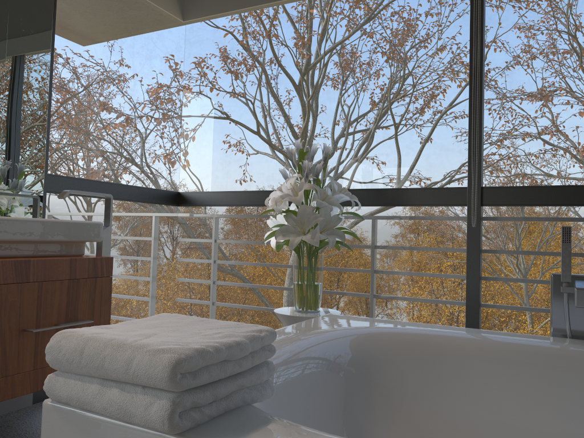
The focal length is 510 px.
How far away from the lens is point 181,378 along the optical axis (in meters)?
0.78

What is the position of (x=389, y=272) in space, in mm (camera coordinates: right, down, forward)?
(1184, 714, 6123)

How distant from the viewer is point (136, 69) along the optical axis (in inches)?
215

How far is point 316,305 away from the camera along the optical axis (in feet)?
7.40

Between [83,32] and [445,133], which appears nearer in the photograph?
[445,133]

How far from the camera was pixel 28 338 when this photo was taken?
1.80 metres

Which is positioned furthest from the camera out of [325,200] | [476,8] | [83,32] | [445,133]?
[83,32]

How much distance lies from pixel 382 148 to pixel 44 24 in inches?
122

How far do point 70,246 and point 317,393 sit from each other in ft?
4.00

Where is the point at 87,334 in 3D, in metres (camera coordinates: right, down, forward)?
(-0.36, 0.21, 0.90)

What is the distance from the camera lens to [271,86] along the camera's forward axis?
13.9 meters

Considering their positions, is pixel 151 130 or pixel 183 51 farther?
pixel 151 130

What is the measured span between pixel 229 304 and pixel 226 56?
13.7 meters

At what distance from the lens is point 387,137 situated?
457 centimetres

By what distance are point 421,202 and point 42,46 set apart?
77.3 inches

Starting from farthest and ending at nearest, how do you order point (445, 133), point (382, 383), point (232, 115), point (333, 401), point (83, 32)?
1. point (83, 32)
2. point (232, 115)
3. point (445, 133)
4. point (382, 383)
5. point (333, 401)

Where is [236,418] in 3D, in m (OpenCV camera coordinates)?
(-0.09, 0.35, 0.86)

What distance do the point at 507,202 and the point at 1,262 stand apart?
210cm

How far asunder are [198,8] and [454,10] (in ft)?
8.25

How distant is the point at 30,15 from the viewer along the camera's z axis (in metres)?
2.31

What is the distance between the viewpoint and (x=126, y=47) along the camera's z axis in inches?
210

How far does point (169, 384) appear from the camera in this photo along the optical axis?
0.76 metres

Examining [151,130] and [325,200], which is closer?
[325,200]
